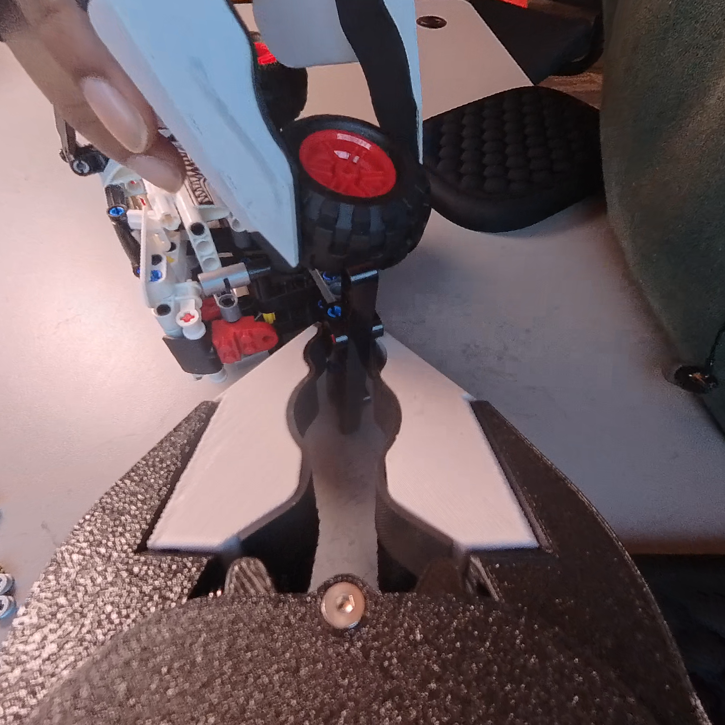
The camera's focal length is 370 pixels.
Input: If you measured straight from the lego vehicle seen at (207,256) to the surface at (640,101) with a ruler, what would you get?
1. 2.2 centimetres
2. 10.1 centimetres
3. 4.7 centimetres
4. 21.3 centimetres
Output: 4.
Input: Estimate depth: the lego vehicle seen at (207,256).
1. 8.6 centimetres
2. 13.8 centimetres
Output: 2.
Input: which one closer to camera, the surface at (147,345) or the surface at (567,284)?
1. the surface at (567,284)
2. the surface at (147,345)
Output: 2.
